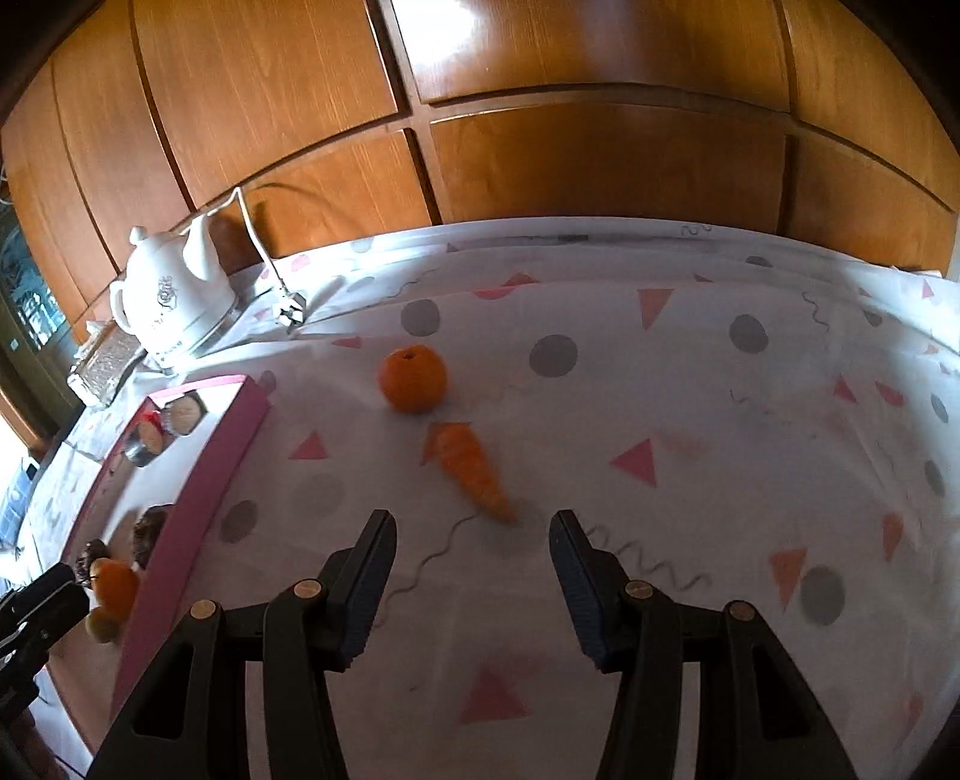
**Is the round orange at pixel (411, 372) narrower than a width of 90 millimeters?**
Yep

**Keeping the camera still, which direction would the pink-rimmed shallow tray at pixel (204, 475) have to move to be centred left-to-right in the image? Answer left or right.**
Right

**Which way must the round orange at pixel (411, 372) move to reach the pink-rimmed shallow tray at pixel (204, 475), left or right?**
Left

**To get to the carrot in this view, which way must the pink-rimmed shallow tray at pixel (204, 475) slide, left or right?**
Right

